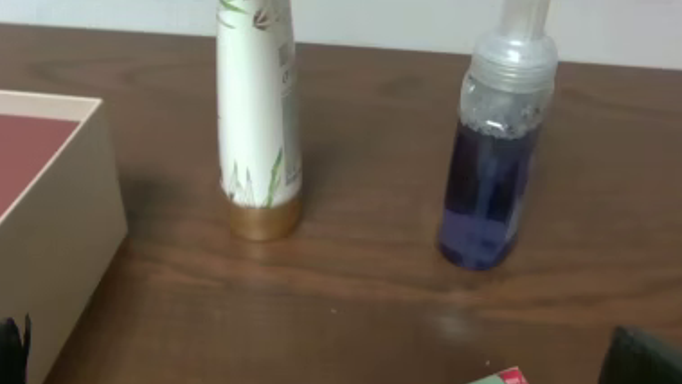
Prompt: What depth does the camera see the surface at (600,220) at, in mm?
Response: 387 millimetres or so.

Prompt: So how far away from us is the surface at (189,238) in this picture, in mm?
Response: About 354 millimetres.

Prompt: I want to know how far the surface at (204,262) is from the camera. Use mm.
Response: Somewhere near 339 millimetres.

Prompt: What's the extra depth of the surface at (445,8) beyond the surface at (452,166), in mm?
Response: 244 millimetres, approximately.

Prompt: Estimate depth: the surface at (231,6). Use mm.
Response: Depth: 266 millimetres.

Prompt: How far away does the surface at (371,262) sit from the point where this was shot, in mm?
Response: Roughly 347 millimetres.

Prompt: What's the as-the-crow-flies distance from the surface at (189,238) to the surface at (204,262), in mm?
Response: My estimate is 23 millimetres.

